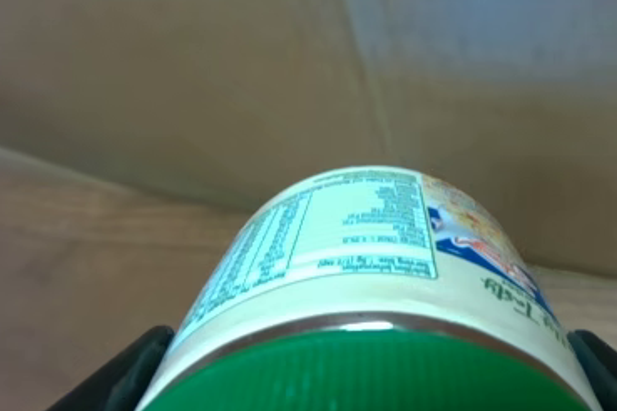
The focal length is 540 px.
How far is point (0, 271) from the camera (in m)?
0.367
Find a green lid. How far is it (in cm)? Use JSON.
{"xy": [390, 395], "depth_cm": 6.0}
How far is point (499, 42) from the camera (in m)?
0.202
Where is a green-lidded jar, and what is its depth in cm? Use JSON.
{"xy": [368, 348], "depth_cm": 6.5}
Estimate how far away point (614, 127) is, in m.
0.208
